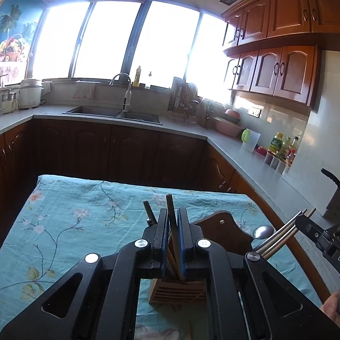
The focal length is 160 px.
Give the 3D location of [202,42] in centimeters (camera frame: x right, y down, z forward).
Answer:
(37.4, -150.0, 142.9)

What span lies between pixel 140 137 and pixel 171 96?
0.542 metres

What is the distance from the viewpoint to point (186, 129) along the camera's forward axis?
49.02 inches

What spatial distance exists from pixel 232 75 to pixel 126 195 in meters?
1.535

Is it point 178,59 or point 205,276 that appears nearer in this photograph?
point 205,276

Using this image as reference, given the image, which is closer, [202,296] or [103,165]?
[202,296]

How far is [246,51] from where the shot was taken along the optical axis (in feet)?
3.470

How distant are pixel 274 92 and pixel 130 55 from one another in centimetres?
145.5

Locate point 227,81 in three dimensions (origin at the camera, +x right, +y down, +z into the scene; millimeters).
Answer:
(594, -906, 1413)

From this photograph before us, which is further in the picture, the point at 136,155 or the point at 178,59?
the point at 178,59

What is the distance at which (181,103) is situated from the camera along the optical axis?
1393 millimetres

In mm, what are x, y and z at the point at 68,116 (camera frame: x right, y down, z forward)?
(-735, -390, 956)

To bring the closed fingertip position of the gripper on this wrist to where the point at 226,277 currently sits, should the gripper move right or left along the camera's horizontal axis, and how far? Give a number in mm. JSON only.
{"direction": "right", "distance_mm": 23}

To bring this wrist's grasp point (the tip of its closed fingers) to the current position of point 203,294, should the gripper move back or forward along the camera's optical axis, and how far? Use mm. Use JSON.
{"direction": "forward", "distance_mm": 53}

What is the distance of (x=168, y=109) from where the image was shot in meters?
1.427

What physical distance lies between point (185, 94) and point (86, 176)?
113.0cm

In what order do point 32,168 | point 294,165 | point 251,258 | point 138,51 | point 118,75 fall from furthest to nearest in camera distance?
1. point 138,51
2. point 118,75
3. point 32,168
4. point 294,165
5. point 251,258

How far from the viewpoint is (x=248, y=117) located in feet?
4.907

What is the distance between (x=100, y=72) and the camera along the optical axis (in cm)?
143.6

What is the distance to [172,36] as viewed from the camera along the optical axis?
1.363 m

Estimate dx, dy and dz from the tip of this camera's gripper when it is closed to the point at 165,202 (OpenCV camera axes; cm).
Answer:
(-1.4, 6.0, 33.9)

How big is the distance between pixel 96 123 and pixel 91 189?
0.760 m

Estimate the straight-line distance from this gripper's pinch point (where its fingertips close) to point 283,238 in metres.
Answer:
0.156

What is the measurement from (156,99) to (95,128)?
721 mm

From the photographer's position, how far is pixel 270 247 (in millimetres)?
162

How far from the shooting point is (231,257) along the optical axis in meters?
0.072

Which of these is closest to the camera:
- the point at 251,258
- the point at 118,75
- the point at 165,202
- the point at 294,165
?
the point at 251,258
